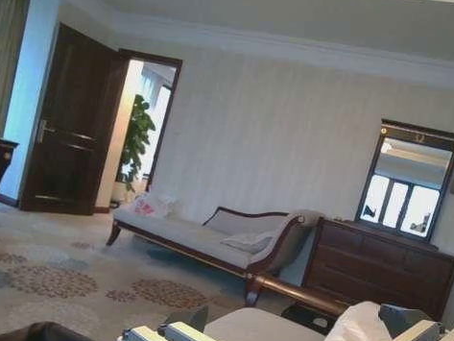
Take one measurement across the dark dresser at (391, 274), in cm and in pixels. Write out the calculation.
Real size ≈ 117.4 cm
Opposite edges: (311, 251), (449, 292)
Apparent size = √((449 − 311)² + (292 − 251)²) = 144 px
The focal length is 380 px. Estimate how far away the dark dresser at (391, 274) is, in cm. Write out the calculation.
Distance from the camera = focal length × real size / apparent size = 380 × 117.4 / 144 = 309.8 cm
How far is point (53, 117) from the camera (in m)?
4.066
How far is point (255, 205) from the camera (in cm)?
402.0
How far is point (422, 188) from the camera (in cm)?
351.7
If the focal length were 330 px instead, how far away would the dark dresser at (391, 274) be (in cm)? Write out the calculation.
Distance from the camera = focal length × real size / apparent size = 330 × 117.4 / 144 = 269.0 cm
